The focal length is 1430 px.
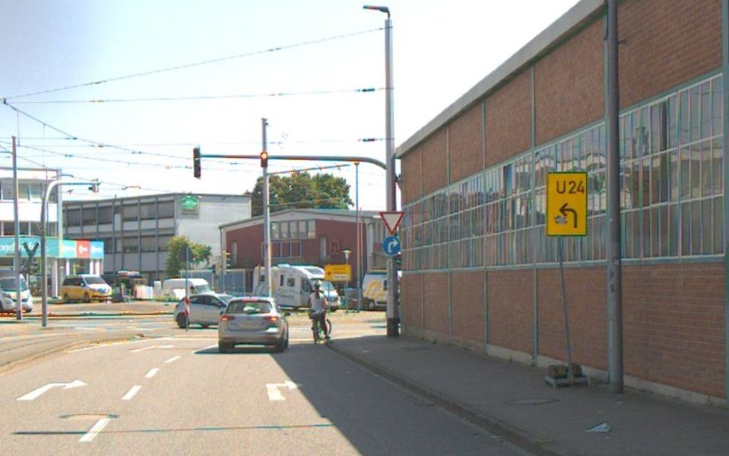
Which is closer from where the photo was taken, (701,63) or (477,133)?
(701,63)

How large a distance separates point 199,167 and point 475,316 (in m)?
25.2

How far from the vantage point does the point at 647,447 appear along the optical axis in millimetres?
13280

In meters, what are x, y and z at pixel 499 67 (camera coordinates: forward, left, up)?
(28.65, -2.65, 3.00)

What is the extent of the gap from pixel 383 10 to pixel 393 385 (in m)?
22.3

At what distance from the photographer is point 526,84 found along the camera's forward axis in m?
26.8

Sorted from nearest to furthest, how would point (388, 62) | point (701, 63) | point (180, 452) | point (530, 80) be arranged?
point (180, 452) < point (701, 63) < point (530, 80) < point (388, 62)

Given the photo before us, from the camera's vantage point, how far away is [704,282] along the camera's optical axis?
56.2 feet

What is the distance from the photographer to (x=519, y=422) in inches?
641

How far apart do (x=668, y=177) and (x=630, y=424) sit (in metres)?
3.97

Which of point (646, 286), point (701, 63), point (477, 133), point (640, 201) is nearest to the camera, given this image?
point (701, 63)

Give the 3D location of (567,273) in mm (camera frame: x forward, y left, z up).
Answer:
(23871, -3327, -726)

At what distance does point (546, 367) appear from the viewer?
25.2 m

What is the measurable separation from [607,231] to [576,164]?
2.29 metres

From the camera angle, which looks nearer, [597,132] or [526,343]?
[597,132]

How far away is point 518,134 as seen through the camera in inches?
1088

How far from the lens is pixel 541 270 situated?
85.0 feet

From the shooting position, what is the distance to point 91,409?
1948 centimetres

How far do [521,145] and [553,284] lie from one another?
3.54 meters

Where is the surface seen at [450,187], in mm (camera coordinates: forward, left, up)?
(35786, -2116, 951)

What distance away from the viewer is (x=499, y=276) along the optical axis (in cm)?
2977

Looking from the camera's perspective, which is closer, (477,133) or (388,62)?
(477,133)

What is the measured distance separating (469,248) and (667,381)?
48.5 feet
